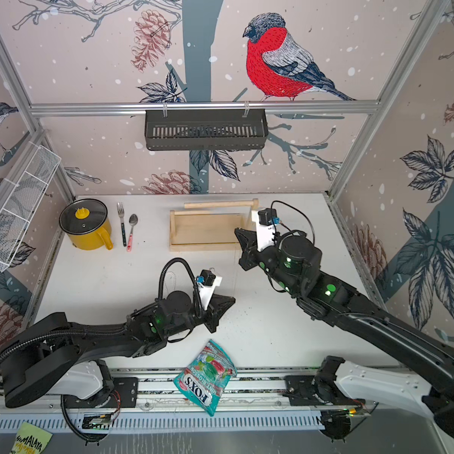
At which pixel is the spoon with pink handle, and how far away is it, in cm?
(133, 219), 113.0 cm
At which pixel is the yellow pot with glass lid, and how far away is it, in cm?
(87, 223), 97.6 cm
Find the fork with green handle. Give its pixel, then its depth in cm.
(120, 206), 117.8 cm
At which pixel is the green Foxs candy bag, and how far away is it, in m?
(213, 361), 0.761 m
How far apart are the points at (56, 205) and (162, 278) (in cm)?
79.2
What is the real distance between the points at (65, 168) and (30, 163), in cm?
29.8
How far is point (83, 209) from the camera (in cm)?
98.2
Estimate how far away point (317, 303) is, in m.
0.508
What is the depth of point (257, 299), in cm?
93.3
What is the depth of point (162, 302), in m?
0.601
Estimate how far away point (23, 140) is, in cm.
94.9
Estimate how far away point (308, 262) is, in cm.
48.8
